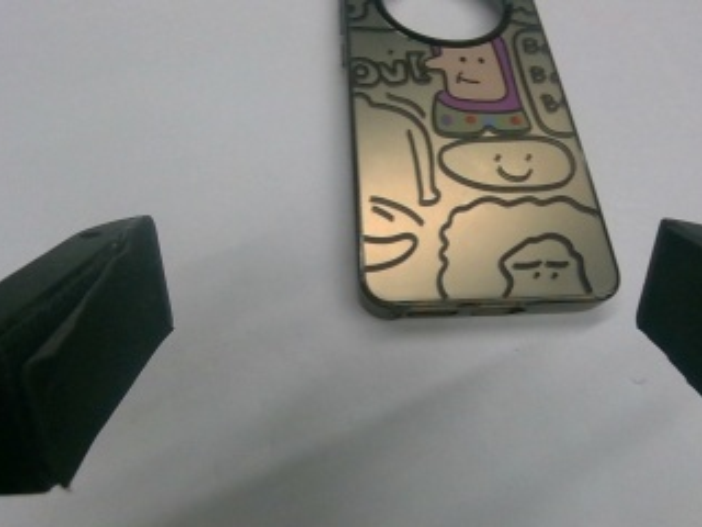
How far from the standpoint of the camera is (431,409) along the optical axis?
0.129 m

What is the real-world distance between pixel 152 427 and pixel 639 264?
0.155 metres

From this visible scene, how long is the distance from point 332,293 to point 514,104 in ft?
0.309

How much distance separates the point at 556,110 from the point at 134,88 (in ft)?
0.493

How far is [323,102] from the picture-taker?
174 millimetres

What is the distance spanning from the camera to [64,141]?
16.0 cm

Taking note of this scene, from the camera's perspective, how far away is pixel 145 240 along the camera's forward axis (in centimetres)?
8.1

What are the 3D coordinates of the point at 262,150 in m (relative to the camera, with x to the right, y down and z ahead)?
(-0.030, -0.038, 0.163)

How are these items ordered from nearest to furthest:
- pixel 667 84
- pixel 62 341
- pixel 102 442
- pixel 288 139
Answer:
pixel 62 341 < pixel 102 442 < pixel 288 139 < pixel 667 84

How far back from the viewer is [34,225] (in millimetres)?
146

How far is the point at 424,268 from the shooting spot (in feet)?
0.450

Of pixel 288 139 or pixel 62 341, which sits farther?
pixel 288 139

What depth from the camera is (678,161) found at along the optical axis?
17.2cm

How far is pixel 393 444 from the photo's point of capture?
0.124m

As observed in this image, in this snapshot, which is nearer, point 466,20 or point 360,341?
point 360,341

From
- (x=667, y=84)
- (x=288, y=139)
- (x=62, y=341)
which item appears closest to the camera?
(x=62, y=341)

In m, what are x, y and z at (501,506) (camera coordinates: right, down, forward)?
(0.039, 0.062, 0.119)

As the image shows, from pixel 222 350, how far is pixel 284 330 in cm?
1.7

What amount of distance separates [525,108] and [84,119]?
0.499ft

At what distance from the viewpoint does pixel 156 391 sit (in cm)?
12.7

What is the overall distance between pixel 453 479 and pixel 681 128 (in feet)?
0.535

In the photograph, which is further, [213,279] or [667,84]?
[667,84]

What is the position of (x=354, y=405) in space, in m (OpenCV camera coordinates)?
(0.001, 0.038, 0.128)
